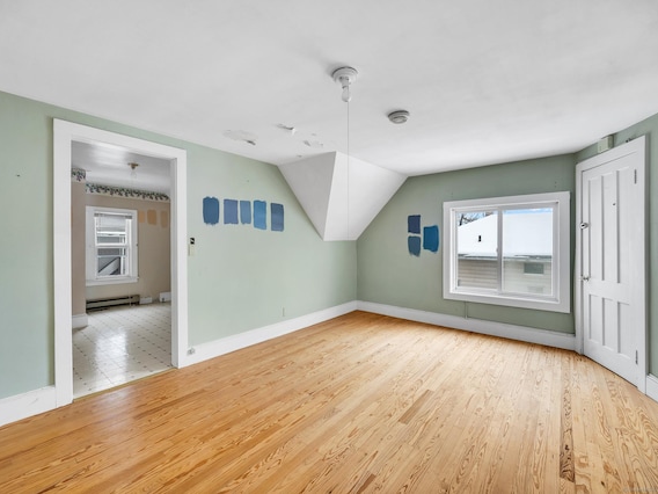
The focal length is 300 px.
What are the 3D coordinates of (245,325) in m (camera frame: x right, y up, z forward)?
(-1.07, -0.99, 3.78)

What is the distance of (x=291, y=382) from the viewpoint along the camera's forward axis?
2840 millimetres

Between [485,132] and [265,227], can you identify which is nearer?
[485,132]

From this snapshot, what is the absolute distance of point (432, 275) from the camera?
4876mm

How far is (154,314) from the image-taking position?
5.46 meters

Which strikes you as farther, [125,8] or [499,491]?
[499,491]

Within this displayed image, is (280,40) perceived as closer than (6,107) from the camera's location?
Yes

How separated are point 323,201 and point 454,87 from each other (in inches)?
93.0

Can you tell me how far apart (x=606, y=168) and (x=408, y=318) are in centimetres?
313

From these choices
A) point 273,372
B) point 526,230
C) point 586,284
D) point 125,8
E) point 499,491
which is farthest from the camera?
point 526,230

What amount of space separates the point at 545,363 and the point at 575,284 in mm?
1099

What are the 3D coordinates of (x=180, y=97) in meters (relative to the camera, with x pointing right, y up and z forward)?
(-1.13, 1.12, 2.23)

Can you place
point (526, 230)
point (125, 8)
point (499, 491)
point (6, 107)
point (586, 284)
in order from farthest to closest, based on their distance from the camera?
point (526, 230) > point (586, 284) > point (6, 107) > point (499, 491) > point (125, 8)

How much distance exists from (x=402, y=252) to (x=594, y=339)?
2553mm

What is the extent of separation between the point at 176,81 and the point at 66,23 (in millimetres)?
630

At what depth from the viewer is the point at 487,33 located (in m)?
1.61

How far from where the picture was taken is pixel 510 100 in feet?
7.88

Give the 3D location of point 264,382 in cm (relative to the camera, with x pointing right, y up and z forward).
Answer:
(-61, -127, 283)

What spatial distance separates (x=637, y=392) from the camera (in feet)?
9.06

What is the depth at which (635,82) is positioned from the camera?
2173 mm

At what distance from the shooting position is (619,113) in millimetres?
2676

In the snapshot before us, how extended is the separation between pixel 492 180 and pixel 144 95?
4277mm

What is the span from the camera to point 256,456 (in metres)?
1.84
